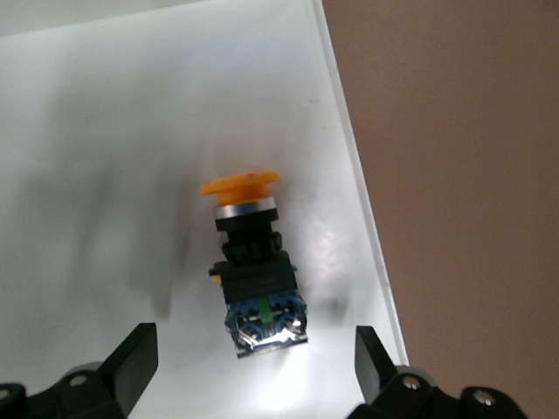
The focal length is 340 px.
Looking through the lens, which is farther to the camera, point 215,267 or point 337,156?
point 337,156

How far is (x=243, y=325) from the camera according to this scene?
15.3 cm

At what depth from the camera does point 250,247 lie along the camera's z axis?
0.503 feet

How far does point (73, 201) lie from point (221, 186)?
87 mm

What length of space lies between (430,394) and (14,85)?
0.235 m

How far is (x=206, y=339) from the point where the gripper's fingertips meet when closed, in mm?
31

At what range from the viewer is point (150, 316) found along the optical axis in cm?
17.5

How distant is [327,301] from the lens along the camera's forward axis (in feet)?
0.578

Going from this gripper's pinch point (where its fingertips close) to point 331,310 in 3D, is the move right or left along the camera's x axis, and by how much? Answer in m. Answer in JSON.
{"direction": "right", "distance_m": 0.037}

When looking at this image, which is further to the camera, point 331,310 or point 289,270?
point 331,310

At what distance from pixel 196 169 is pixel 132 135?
0.129ft

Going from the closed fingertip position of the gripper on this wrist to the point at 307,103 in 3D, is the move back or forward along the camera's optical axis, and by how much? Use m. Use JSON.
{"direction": "forward", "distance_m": 0.020}

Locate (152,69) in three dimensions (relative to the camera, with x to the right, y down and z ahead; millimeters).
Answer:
(-70, -77, 182)

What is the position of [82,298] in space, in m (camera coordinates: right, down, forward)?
(-0.103, 0.045, 0.174)

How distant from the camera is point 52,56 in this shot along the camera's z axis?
180mm

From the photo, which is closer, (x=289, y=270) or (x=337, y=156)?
(x=289, y=270)

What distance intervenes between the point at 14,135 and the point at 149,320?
0.121m

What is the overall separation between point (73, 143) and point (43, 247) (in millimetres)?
57

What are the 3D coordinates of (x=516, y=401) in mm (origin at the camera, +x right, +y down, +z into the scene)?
(261, 211, 372)

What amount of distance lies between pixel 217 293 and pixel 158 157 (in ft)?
0.258

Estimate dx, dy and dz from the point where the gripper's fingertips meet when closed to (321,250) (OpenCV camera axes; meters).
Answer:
(0.032, -0.039, 0.014)

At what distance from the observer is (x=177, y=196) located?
0.179m

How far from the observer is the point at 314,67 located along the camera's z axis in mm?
185

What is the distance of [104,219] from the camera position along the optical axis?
0.177 metres

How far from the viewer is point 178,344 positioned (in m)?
0.174
